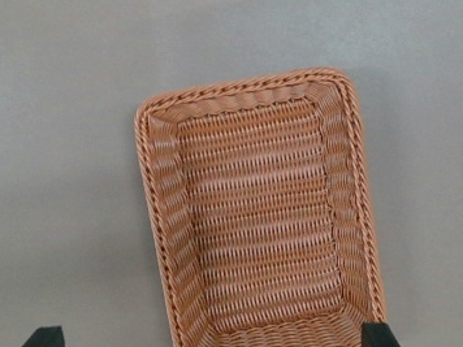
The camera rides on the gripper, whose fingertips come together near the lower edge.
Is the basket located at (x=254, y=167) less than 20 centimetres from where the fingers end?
nope
